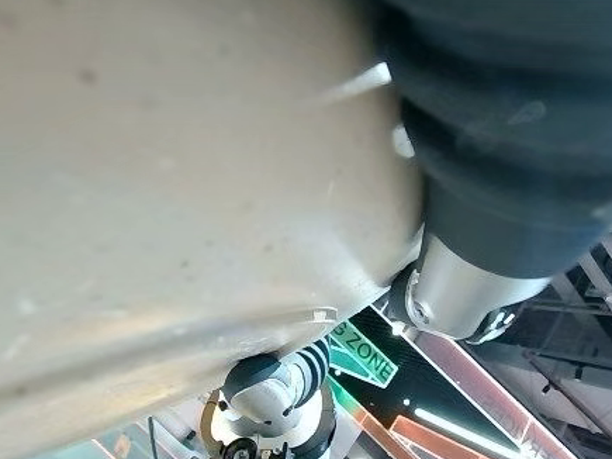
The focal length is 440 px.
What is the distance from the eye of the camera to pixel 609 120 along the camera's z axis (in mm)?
65

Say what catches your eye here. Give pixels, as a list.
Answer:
- green sign (360, 351)

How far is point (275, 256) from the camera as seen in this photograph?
0.331 feet

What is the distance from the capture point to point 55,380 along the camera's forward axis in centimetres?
8.7

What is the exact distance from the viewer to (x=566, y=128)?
6.9 centimetres

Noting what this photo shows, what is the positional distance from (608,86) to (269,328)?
4.12 inches

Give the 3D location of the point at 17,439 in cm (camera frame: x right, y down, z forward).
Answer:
(-7.5, 5.5, 11.3)

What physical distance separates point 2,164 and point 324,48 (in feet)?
0.16

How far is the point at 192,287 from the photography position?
91 millimetres

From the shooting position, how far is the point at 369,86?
83mm

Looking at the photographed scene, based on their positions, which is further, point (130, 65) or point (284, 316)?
point (284, 316)

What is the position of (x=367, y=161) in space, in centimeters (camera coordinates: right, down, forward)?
(1.4, -1.5, 9.7)

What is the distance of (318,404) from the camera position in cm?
36.2

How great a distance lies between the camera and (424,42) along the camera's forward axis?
0.07 metres

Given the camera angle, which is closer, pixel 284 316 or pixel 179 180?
pixel 179 180

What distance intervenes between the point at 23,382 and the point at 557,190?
4.06 inches

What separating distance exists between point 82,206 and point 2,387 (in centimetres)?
4.4
